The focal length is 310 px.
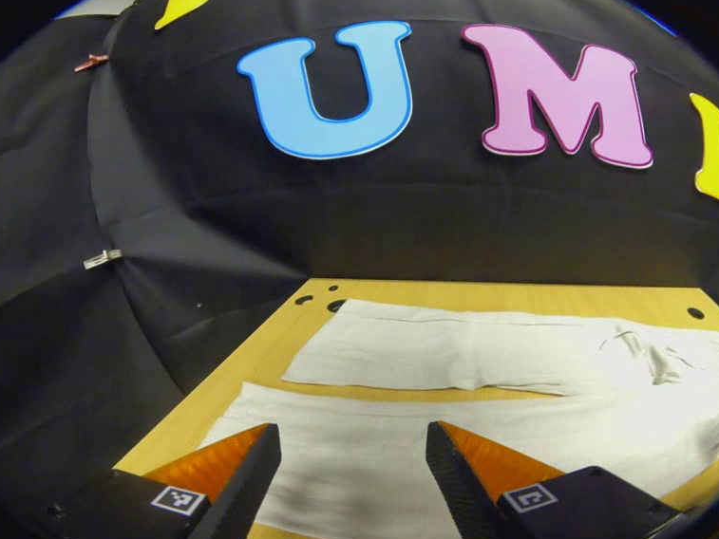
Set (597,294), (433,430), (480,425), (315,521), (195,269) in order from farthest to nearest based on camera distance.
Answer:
(195,269)
(597,294)
(480,425)
(315,521)
(433,430)

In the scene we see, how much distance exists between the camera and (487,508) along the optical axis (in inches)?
2.45

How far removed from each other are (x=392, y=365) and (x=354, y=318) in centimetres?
17.1

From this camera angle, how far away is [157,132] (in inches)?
21.81

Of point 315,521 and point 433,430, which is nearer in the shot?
point 433,430

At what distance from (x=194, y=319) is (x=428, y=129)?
0.756m

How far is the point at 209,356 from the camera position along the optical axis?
752 millimetres

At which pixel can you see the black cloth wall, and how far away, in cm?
[200, 258], 70.9 cm

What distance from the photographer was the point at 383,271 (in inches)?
27.73

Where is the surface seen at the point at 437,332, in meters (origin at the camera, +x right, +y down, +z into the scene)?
(0.135, 0.122, 0.502)

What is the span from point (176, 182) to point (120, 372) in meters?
0.580

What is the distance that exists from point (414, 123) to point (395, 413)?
50.0 centimetres

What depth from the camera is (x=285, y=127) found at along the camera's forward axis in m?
0.505

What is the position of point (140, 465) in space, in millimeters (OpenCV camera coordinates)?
(-288, 282, 235)

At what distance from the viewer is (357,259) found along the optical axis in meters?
0.696

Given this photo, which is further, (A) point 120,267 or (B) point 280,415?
(A) point 120,267

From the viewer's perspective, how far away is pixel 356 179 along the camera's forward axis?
0.553 m

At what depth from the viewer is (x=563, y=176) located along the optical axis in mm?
432
